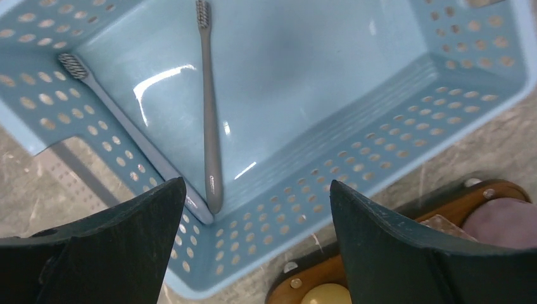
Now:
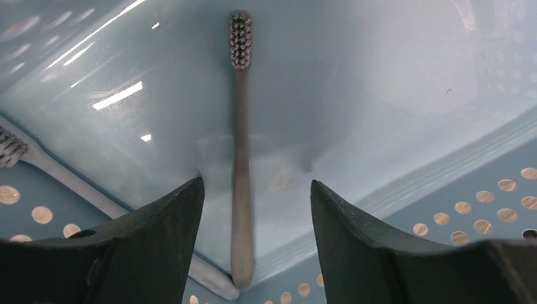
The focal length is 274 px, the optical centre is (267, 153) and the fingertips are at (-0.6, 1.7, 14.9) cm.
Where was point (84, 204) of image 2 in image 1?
[111, 114]
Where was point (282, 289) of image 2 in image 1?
[247, 218]
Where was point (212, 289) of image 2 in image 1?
[190, 208]
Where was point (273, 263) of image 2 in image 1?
[239, 193]
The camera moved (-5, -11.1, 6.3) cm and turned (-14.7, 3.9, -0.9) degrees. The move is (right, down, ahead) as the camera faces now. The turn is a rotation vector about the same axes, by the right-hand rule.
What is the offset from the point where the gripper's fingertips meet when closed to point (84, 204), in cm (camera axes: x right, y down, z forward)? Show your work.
In image 1: (111, 114)
Lens distortion: small
Corrected for the turn = (111, 114) rotated by (14.7, -3.9, 0.9) degrees = (73, 31)
Parallax in y = 31 - 204 = -173 px
Pixels from centre = 31 - 153 = -122 px
Depth = (focal length * move down - pixels from centre * move ahead) / parallax = (274 * (-11.1) - (-122) * 6.3) / (-173) = (-3041.4 - (-768.6)) / (-173) = -2272.8 / (-173) = 13.1 cm
Right of the camera ≈ -8.9 cm
Down from the camera ≈ 2.4 cm
From the fingertips = (right, down, depth) - fingertips = (-8.9, 2.4, 13.1) - (-0.6, 1.7, 14.9) = (-8.3, 0.7, -1.8) cm
Would closing now pinch that exact spot? no
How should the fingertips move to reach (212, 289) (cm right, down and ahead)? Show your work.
In image 1: (190, 208)
Lens distortion: small
Corrected for the turn = (190, 208) rotated by (14.7, -3.9, 0.9) degrees = (171, 136)
Parallax in y = 136 - 289 = -153 px
Pixels from centre = 136 - 153 = -17 px
Depth = (focal length * move down - pixels from centre * move ahead) / parallax = (274 * (-11.1) - (-17) * 6.3) / (-153) = (-3041.4 - (-107.1)) / (-153) = -2934.3 / (-153) = 19.2 cm
Right of the camera = (x - centre x) * depth / focal length = (212 - 267) * 19.2 / 274 = -3.9 cm
Down from the camera = (y - centre y) * depth / focal length = (289 - 153) * 19.2 / 274 = 9.5 cm
From the fingertips = (right, down, depth) - fingertips = (-3.9, 9.5, 19.2) - (-0.6, 1.7, 14.9) = (-3.3, 7.8, 4.3) cm
Would closing now pinch that exact spot? no
